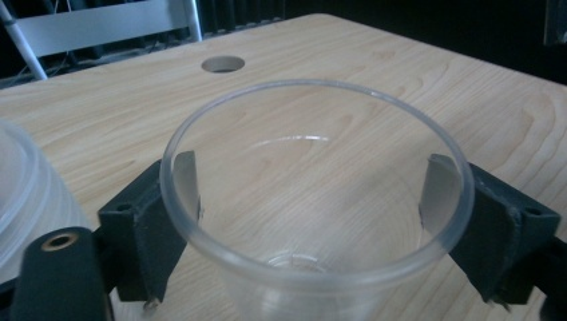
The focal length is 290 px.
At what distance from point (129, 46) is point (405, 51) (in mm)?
1965

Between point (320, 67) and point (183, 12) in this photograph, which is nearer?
point (320, 67)

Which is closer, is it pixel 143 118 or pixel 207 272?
pixel 207 272

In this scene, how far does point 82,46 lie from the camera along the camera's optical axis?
1.32 m

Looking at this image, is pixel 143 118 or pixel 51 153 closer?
pixel 51 153

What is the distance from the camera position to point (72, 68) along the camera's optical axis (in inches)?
65.27

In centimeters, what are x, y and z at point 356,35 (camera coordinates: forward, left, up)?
(41.7, -10.5, 18.1)

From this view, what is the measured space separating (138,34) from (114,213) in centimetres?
165.9

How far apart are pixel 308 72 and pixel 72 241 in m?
0.29

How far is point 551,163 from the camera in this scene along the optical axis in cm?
21.0

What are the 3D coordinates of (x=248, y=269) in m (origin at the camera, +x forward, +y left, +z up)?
(0.058, 0.007, -0.022)

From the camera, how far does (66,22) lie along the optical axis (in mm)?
1235

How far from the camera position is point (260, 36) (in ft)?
1.34

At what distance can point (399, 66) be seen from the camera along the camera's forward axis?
338 mm

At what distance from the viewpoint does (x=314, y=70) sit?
12.84 inches

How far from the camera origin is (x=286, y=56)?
1.163 feet

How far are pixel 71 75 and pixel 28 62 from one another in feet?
4.25
